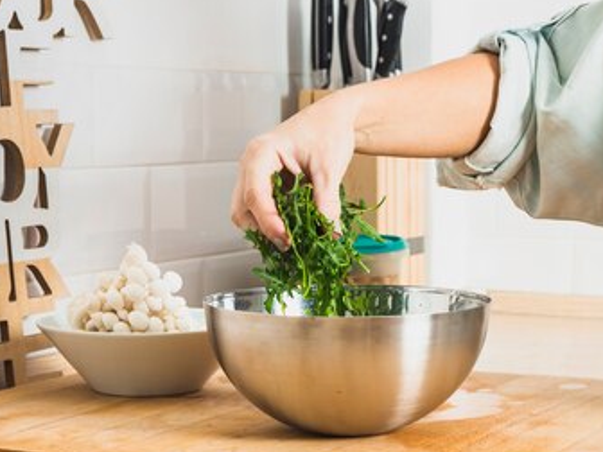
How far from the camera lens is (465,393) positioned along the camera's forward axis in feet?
4.60

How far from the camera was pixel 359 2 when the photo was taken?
2059 mm

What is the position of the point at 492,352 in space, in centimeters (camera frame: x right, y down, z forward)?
(25, 16, 186)

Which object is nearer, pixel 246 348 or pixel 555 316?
pixel 246 348

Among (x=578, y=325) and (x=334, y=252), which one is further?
(x=578, y=325)

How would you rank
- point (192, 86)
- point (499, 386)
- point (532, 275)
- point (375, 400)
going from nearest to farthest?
point (375, 400) < point (499, 386) < point (192, 86) < point (532, 275)

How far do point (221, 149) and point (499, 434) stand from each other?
852 millimetres

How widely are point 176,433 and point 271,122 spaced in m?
0.91

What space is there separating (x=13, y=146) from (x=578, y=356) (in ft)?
2.60

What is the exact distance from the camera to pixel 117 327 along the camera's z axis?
1.41 m

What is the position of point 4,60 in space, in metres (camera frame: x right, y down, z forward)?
(-0.31, -0.17, 1.51)

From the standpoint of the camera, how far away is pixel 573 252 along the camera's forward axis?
224 centimetres

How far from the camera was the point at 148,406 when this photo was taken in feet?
4.47

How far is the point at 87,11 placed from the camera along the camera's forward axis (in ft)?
5.42

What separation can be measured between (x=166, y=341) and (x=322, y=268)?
8.7 inches

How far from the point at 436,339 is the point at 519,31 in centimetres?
39

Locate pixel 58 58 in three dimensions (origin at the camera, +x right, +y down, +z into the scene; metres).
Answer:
(-0.28, -0.19, 1.65)

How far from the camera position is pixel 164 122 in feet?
6.08

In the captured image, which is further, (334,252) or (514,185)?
(514,185)

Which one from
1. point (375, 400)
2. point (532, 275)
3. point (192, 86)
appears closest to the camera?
point (375, 400)

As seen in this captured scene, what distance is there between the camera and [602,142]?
4.60 feet

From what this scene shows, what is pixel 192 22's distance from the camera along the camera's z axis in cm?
190

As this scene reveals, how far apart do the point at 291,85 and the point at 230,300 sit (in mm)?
809
